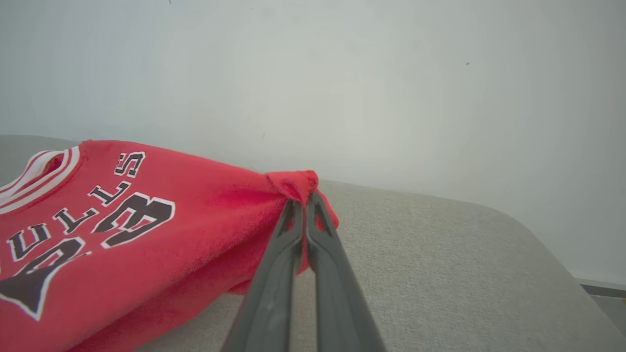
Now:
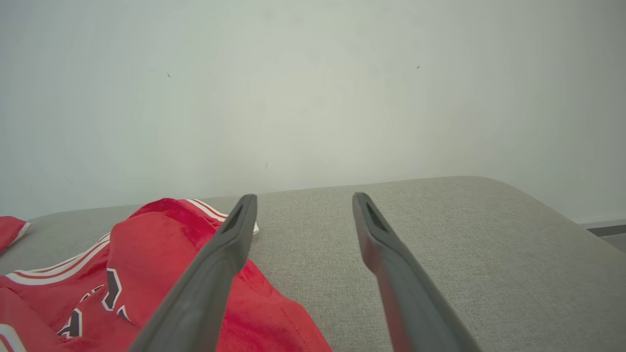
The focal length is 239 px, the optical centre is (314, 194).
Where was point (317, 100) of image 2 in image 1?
[337, 74]
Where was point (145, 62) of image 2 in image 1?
out of view
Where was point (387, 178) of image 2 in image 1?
[394, 183]
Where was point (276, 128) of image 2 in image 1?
[282, 95]
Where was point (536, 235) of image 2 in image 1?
[554, 318]
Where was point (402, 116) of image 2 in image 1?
[432, 117]
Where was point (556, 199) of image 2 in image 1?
[567, 249]
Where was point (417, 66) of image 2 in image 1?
[468, 61]
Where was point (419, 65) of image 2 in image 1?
[470, 61]
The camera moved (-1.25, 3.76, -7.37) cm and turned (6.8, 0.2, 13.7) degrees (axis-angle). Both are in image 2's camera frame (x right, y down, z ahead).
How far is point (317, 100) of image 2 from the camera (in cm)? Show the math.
Match in image 1: (337, 74)
Lens distortion: small
Without the rotation = (337, 74) rotated by (-6.8, -0.2, -13.7) degrees = (311, 106)
Parallax in x = 311 - 317 = -6 px, too small to triangulate
Depth by eye ≈ 56.0 cm
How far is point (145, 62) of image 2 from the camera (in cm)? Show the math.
Match in image 1: out of view, so can't triangulate
Depth by eye ≈ 52.9 cm
